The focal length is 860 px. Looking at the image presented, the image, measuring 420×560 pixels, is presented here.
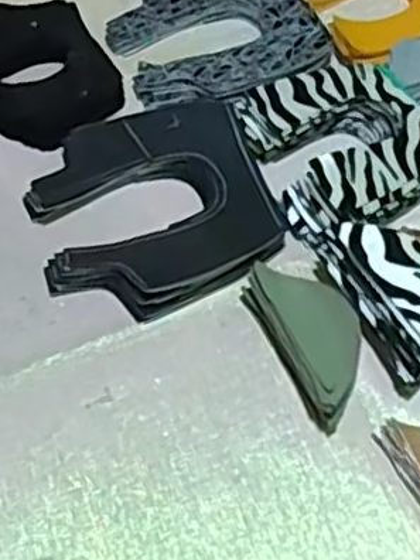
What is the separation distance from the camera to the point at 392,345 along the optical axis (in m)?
0.62

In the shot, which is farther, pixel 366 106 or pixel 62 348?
pixel 366 106

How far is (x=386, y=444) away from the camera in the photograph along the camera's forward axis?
0.61 m

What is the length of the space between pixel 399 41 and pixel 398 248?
10.57 inches

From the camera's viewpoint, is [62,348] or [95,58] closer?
[62,348]

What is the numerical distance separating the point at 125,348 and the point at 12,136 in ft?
0.78

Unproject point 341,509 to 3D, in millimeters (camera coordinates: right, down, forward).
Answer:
(86, 151, 592)

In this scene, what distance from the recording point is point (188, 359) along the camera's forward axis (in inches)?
25.38

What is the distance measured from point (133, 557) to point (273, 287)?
0.682ft

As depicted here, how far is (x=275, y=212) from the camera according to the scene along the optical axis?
0.70m

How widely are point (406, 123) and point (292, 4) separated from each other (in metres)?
0.19

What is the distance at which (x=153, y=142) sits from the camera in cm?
73.0

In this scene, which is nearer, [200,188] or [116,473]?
[116,473]

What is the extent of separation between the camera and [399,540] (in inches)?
22.94

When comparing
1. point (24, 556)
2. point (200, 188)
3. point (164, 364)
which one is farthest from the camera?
point (200, 188)

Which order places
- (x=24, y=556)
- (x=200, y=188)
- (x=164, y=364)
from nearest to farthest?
(x=24, y=556)
(x=164, y=364)
(x=200, y=188)

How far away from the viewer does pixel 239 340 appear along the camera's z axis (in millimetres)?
654

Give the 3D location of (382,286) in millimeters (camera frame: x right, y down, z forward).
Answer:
(120, 4, 616)

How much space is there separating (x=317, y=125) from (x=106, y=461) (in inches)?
13.10

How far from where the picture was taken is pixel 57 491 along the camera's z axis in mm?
589

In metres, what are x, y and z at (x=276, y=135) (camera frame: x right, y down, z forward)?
(0.055, -0.122, 0.717)

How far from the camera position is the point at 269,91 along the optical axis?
0.73m

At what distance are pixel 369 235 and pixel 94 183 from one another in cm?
23.0
